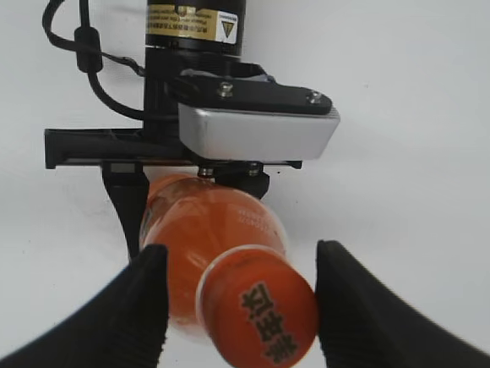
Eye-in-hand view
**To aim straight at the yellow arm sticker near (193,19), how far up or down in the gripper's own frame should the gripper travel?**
6.5 cm up

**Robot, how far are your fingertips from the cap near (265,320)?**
around 1.8 cm

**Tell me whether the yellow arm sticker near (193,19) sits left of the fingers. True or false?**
true

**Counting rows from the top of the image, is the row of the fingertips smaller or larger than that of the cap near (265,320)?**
smaller

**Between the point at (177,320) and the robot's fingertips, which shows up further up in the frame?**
the robot's fingertips

